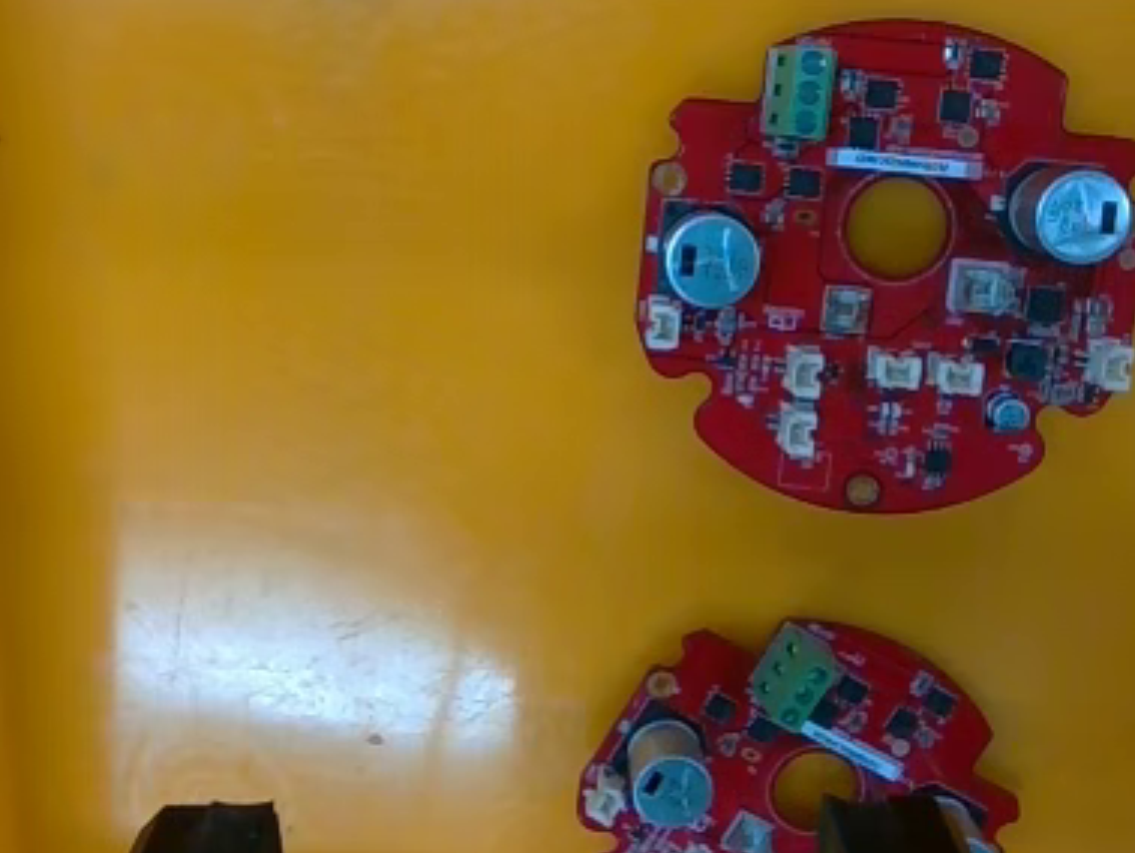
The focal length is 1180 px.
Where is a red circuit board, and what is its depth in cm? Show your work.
Location: (1073, 340)
Edges: (864, 510), (919, 21)
Span in the image = √((919 − 864)² + (510 − 21)²) = 492 px
Real span ≈ 9.2 cm
Distance from the camera = focal length × real span ÷ span in the image = 1180 × 9.2 ÷ 492 = 22.1 cm
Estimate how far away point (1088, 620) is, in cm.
24.6
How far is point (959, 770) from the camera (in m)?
0.26
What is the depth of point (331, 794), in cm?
27.0
